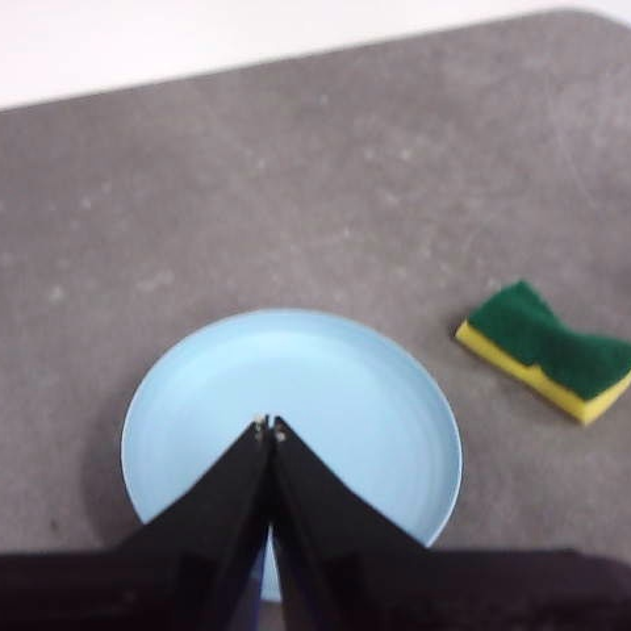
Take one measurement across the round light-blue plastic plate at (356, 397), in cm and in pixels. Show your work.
Real size ≈ 20.1 cm
Edge pixels: (129, 407), (458, 435)
Apparent size = √((458 − 129)² + (435 − 407)²) = 330 px
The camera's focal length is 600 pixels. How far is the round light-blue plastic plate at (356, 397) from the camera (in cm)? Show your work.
Depth = focal length × real size ÷ apparent size = 600 × 20.1 ÷ 330 = 36.5 cm
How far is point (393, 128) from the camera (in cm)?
67.0
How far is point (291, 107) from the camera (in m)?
0.700
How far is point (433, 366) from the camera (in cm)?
42.7
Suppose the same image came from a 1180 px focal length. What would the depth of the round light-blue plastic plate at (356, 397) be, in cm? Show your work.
Depth = focal length × real size ÷ apparent size = 1180 × 20.1 ÷ 330 = 71.9 cm
